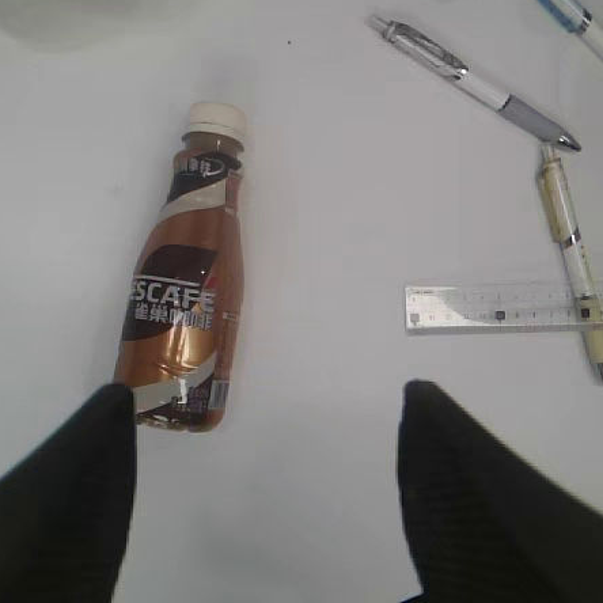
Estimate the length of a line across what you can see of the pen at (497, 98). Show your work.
Actual size ≈ 14.6 cm
Endpoints: (373, 17), (578, 150)
Apparent size = √((578 − 373)² + (150 − 17)²) = 244 px
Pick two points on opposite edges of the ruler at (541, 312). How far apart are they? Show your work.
Actual size ≈ 2.8 cm
Endpoints: (541, 282), (542, 330)
Apparent size = √((542 − 541)² + (330 − 282)²) = 48 px
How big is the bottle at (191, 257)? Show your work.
Actual size ≈ 16.1 cm
Endpoints: (164, 426), (217, 103)
Apparent size = √((217 − 164)² + (426 − 103)²) = 327 px
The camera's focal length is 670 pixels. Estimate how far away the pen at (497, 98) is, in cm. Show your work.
Depth = focal length × actual size / apparent size = 670 × 14.6 / 244 = 40.1 cm
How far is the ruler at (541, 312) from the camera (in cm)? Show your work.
Depth = focal length × actual size / apparent size = 670 × 2.8 / 48 = 39.1 cm
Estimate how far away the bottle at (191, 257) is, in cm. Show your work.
Depth = focal length × actual size / apparent size = 670 × 16.1 / 327 = 33.0 cm
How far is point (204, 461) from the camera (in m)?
0.363
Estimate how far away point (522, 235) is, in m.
0.400
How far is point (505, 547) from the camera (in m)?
0.075
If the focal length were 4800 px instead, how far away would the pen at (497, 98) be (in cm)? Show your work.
Depth = focal length × actual size / apparent size = 4800 × 14.6 / 244 = 287.2 cm
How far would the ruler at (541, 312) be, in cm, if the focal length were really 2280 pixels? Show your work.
Depth = focal length × actual size / apparent size = 2280 × 2.8 / 48 = 133.0 cm
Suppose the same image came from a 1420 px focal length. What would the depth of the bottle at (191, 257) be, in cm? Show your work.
Depth = focal length × actual size / apparent size = 1420 × 16.1 / 327 = 69.9 cm
